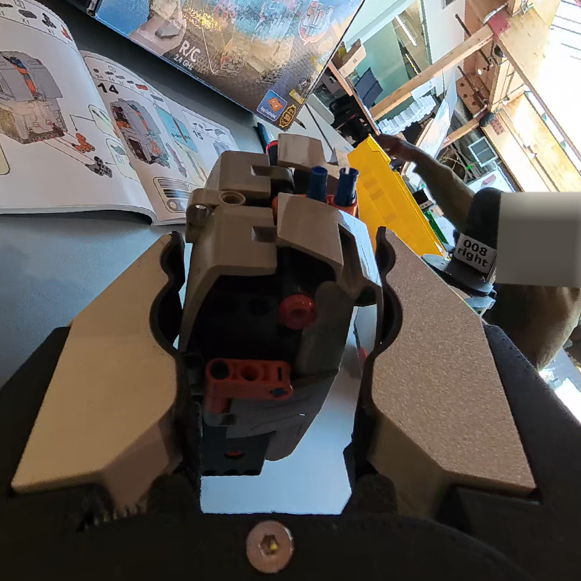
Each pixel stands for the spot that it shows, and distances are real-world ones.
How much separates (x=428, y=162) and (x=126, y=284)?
1144mm

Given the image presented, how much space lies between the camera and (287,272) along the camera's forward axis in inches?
3.92

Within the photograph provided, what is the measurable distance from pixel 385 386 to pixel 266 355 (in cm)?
4.3

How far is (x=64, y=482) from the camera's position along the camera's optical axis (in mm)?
62

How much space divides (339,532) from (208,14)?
13.76 inches

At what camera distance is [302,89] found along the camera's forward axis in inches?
18.82

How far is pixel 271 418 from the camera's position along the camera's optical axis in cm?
12.7

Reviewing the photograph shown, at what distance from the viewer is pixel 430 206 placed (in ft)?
5.106

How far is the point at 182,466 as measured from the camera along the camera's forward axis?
0.257ft

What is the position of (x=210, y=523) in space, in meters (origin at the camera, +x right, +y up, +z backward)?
(-0.011, -0.030, -0.054)

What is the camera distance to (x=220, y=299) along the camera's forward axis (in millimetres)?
100

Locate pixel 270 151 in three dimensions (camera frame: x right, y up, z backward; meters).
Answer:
(-0.007, 0.045, -0.125)

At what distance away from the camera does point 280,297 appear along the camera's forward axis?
3.96 inches

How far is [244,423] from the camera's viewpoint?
12.6 cm

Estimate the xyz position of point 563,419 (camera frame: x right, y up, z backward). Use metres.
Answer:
(0.047, -0.022, -0.072)
